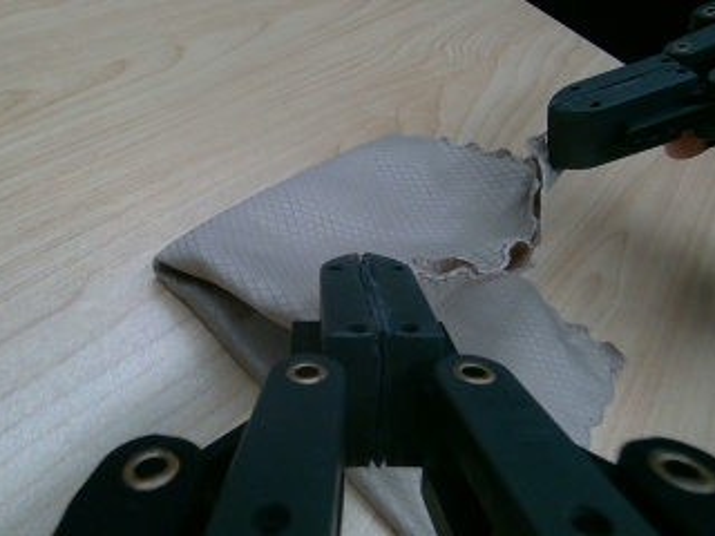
Report the depth value at the cloth at column 421, row 202. Measure in cm. Answer in a sentence.
Its depth is about 15.9 cm.
Point column 61, row 304 and point column 141, row 222: which one is nearer to the camera? Answer in a sentence.
Point column 61, row 304 is in front.
Is point column 512, row 52 nearer the camera than point column 164, row 179, or is it the reverse? Tell me briefly.
Point column 164, row 179, it seems.
